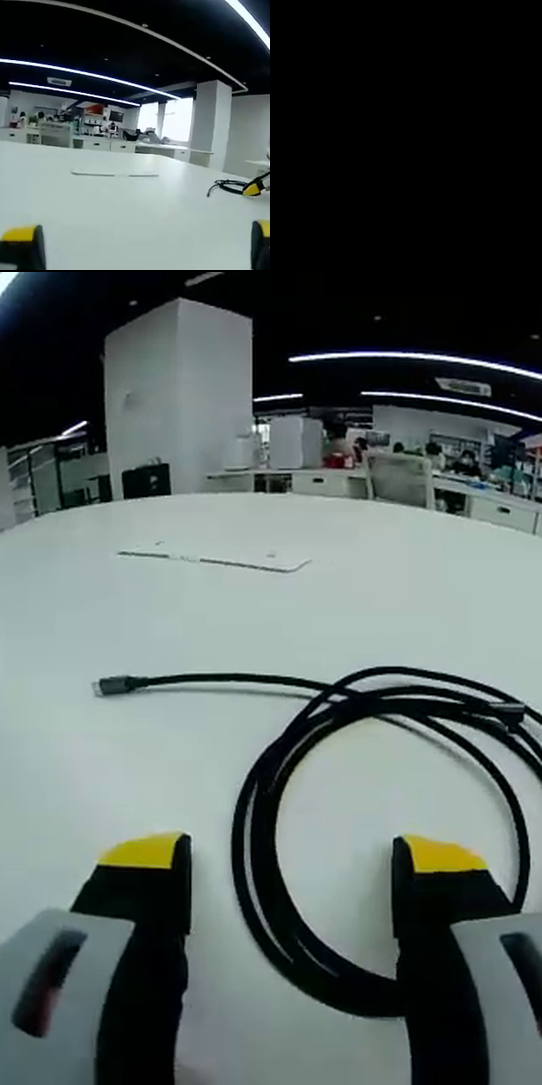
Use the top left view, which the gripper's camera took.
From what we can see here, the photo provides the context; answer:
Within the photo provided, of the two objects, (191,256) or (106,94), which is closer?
(191,256)

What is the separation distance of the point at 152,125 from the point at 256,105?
11.161 feet

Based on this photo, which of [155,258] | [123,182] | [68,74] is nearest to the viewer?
[155,258]

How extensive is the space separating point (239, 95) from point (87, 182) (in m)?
5.732

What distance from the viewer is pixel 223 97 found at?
4.232 meters

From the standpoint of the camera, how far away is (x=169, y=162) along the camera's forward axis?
108.5 centimetres

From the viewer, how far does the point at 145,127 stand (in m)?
6.038

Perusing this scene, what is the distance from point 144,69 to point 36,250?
4.915 metres

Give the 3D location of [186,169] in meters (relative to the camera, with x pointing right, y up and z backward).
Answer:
(0.247, -0.168, -0.842)

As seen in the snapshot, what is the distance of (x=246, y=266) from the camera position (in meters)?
0.136

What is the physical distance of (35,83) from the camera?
5486 millimetres

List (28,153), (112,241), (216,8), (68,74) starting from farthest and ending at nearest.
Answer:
(68,74), (216,8), (28,153), (112,241)

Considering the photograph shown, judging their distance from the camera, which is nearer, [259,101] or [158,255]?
[158,255]

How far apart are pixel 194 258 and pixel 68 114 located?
617.5cm

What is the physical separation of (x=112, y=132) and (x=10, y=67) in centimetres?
392.8

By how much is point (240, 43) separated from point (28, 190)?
12.003ft

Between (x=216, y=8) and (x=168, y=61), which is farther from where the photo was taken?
(x=168, y=61)

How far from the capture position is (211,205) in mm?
360

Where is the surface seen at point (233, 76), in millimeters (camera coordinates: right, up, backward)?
(2440, 1483, -3892)

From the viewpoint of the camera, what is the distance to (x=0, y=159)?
0.477 meters

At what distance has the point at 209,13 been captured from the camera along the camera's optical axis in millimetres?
2131

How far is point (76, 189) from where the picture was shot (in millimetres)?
367

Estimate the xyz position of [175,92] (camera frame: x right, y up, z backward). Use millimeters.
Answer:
(1343, 1422, -5802)
